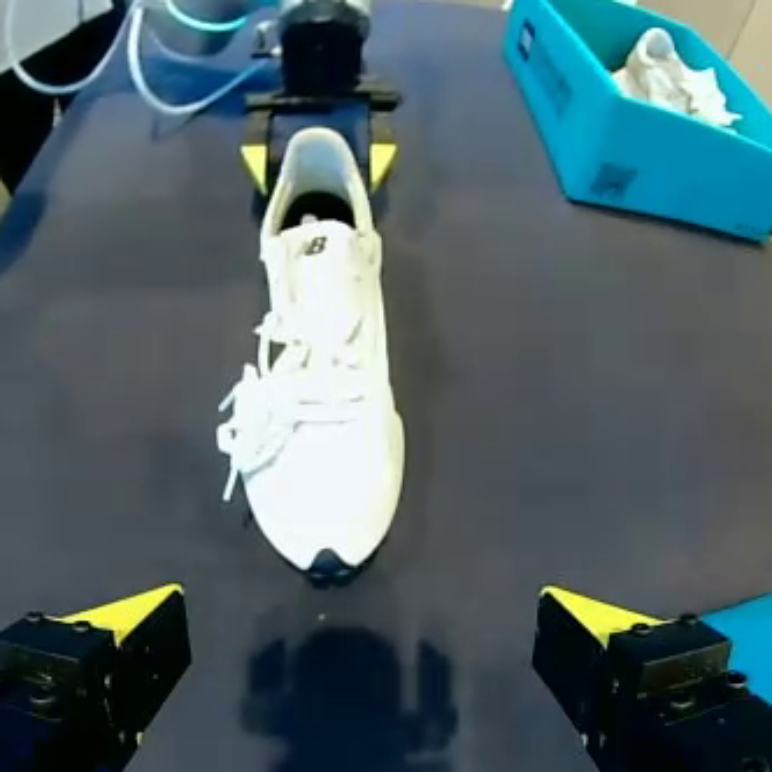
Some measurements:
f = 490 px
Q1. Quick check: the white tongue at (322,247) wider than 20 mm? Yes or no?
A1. Yes.

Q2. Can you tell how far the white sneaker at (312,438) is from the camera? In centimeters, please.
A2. 26.7 cm.

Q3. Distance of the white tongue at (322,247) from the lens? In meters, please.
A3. 0.288 m.

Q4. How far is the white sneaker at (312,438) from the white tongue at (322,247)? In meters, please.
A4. 0.118 m.

